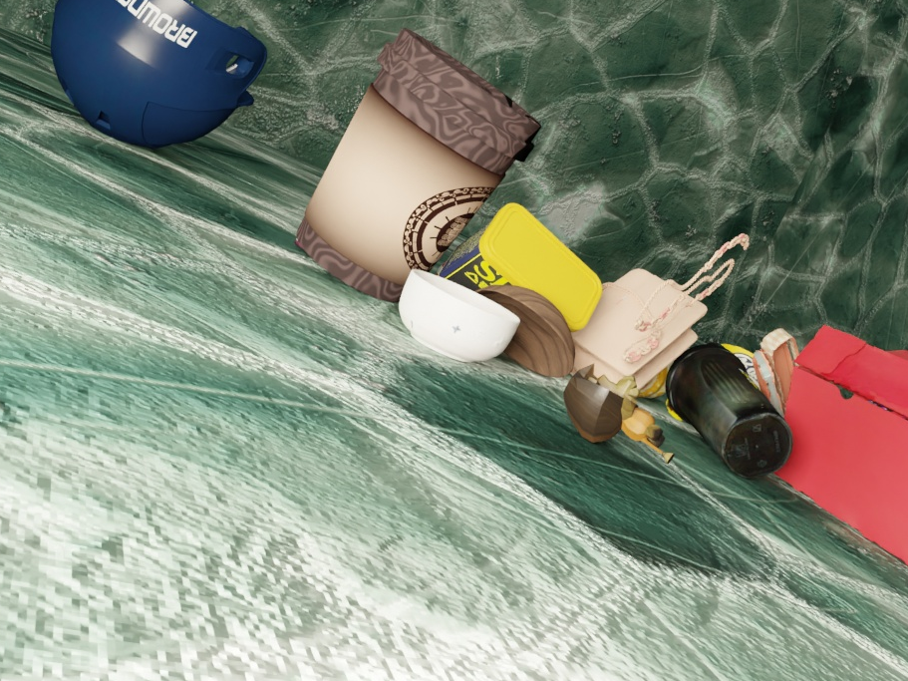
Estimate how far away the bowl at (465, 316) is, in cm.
79.9
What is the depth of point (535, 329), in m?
0.86
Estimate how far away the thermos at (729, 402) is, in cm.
98.1
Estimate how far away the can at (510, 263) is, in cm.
93.7
